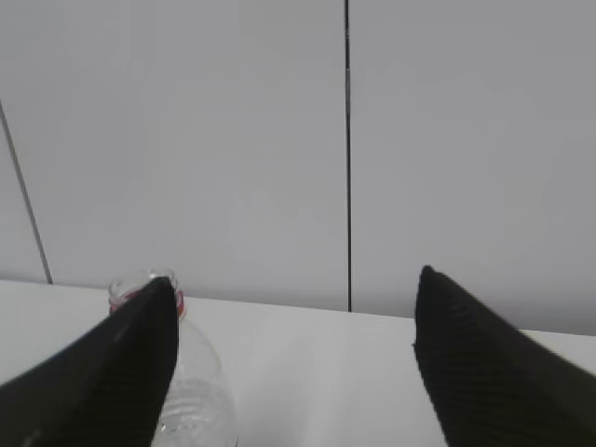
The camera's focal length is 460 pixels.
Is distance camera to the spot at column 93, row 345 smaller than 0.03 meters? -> no
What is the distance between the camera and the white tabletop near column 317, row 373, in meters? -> around 0.444 meters
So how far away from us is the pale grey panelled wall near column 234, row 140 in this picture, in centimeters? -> around 48.4 centimeters
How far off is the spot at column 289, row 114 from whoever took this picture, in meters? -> around 0.460 meters
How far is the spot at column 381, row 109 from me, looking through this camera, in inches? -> around 17.4 inches
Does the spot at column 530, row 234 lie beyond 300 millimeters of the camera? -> yes
